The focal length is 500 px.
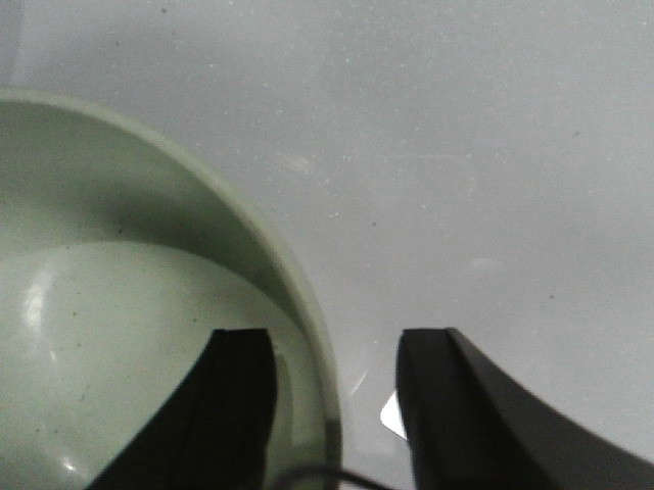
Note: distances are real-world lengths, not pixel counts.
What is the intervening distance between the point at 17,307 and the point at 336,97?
11.0cm

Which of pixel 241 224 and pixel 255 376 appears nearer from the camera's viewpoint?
pixel 255 376

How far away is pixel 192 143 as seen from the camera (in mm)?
151

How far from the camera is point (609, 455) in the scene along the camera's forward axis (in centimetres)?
6.8

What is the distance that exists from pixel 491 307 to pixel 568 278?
0.02 meters

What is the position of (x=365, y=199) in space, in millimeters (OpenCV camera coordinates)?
(12, -10, 145)

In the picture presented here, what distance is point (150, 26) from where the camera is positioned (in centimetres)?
15.0

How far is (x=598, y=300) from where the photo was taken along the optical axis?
138 millimetres

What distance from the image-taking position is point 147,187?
14.0 cm

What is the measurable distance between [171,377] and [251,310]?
0.03 metres

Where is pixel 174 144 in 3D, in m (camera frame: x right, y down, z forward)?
(-0.045, -0.027, 0.151)

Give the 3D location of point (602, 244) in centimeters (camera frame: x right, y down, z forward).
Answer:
(7.5, 0.3, 13.6)

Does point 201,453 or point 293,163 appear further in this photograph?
point 293,163

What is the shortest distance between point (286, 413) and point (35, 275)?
84 mm

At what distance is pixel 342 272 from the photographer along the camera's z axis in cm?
14.7

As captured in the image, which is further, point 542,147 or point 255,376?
point 542,147

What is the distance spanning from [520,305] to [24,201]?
14.0 centimetres

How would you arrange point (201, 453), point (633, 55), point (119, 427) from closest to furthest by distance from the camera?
point (201, 453) < point (633, 55) < point (119, 427)

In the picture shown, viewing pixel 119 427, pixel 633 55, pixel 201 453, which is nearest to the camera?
pixel 201 453

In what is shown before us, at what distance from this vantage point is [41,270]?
5.84 inches

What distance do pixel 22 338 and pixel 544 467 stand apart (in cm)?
14.3

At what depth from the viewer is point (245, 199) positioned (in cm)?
14.8

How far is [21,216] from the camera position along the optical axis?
0.462 feet
